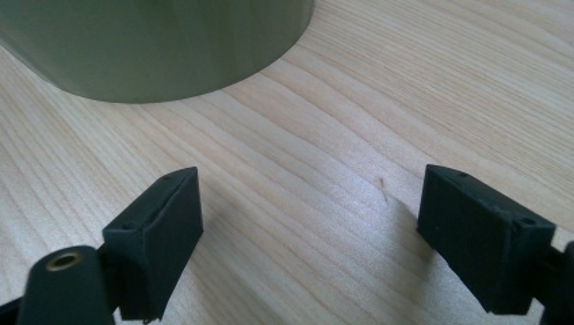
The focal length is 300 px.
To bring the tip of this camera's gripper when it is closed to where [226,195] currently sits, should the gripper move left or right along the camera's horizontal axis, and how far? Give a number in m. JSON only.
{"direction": "left", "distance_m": 0.031}

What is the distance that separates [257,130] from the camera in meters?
0.12

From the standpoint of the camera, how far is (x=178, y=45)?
10.5 centimetres

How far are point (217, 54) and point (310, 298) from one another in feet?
0.31

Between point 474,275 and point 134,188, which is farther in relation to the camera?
point 134,188

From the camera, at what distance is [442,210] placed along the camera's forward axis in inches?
3.07

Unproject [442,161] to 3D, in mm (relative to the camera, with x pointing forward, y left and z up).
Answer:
(115, -61, 0)

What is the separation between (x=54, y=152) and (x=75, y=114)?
0.75 inches

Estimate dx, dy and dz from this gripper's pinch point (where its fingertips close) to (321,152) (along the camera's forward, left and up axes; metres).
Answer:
(0.004, -0.005, 0.011)

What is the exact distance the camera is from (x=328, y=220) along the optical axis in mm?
103

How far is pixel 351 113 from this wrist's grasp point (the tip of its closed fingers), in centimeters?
3.6

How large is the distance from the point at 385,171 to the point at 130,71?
0.340 feet

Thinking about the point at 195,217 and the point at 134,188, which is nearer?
the point at 195,217

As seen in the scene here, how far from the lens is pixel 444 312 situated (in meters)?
0.09

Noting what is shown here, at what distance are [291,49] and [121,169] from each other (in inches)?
3.72

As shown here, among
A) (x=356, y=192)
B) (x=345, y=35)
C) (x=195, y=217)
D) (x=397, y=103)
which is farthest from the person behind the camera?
(x=345, y=35)

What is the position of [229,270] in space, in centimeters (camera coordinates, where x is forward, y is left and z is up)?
(9.5, 1.8, -3.5)

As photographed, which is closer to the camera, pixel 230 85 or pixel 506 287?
pixel 506 287

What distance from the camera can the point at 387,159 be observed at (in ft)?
0.38

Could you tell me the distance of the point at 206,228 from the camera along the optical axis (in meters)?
0.10

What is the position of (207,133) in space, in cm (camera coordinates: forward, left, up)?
(12.1, 3.2, 1.2)

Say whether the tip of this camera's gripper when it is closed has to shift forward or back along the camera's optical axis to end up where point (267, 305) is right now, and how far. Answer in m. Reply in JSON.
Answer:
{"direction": "back", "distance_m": 0.022}

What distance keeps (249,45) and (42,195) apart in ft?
0.32

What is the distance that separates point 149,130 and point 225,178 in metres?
0.04

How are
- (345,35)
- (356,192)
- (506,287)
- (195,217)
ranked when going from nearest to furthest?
1. (506,287)
2. (195,217)
3. (356,192)
4. (345,35)

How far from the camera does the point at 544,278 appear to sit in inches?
2.25

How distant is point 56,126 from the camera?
0.403 feet
